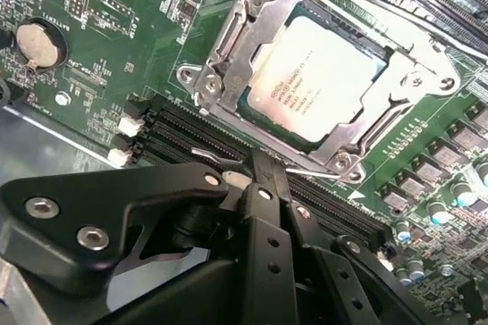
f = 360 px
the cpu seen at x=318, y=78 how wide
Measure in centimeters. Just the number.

4.5

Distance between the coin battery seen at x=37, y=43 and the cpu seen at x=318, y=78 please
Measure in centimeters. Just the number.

12.7

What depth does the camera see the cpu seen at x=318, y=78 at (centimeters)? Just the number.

14.3

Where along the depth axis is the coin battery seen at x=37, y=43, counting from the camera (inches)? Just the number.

6.3

